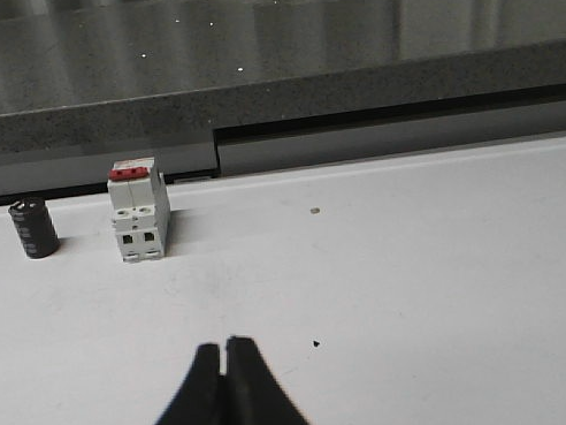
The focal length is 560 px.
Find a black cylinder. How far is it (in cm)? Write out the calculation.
Position in the image: (28, 213)
Edge pixels: (23, 198), (46, 256)
Apparent size = sqrt((46 - 23)^2 + (256 - 198)^2) = 62 px
True size: about 5.2 cm
Distance from the camera = focal length * true size / apparent size = 560 * 5.2 / 62 = 47.0 cm
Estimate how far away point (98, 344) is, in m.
0.38
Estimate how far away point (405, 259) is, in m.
0.41
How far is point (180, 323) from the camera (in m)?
0.39
